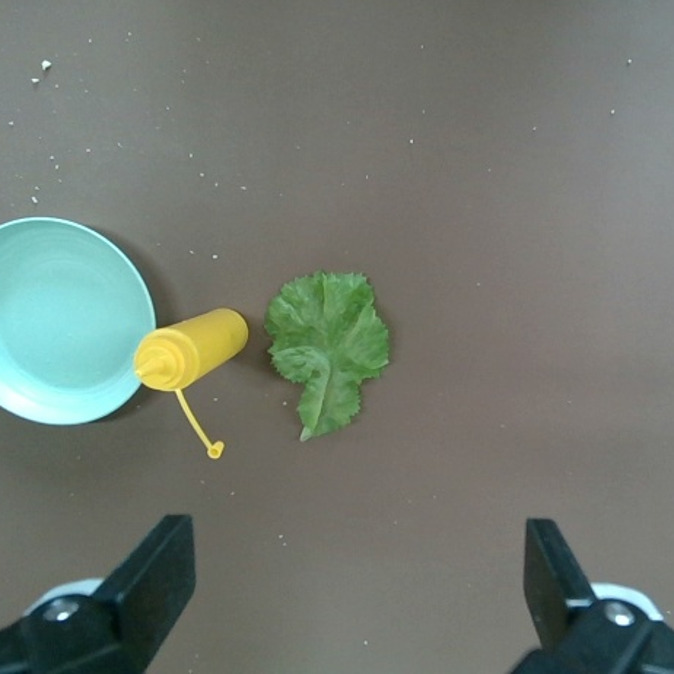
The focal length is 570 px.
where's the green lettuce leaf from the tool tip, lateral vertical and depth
Expressed in the hand's own frame, the displacement to the green lettuce leaf is 0.058 m left, 0.015 m up and 0.381 m forward.
